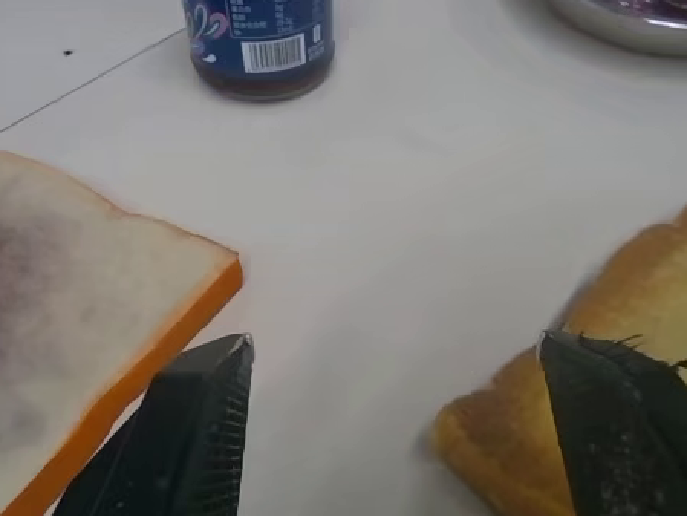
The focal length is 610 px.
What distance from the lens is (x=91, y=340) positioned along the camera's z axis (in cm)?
15.8

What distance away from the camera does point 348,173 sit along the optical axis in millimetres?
217

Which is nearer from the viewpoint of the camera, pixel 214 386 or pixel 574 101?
pixel 214 386

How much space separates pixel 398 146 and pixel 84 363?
0.432ft

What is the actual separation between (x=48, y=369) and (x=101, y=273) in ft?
0.10

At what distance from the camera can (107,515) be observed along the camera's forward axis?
6.0cm

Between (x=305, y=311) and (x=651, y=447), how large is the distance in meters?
0.12

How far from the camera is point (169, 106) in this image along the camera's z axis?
243 mm

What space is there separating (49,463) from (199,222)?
89 millimetres

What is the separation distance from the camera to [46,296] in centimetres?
16.7

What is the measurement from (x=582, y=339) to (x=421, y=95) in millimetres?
168

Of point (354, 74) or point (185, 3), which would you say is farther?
point (354, 74)

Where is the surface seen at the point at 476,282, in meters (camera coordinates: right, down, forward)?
(0.040, 0.008, 0.184)

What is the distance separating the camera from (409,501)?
0.457 feet

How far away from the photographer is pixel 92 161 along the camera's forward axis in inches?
8.73

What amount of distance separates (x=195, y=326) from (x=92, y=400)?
34mm

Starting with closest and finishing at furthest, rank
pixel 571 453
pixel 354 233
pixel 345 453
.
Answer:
1. pixel 571 453
2. pixel 345 453
3. pixel 354 233

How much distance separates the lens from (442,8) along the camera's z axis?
0.29m

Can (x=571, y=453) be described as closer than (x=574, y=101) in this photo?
Yes

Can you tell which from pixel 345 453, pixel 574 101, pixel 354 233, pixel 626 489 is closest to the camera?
pixel 626 489

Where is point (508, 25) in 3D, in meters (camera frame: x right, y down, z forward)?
(0.076, -0.107, 0.286)

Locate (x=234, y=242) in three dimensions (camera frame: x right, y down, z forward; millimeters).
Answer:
(-34, -5, 195)

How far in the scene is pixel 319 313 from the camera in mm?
177
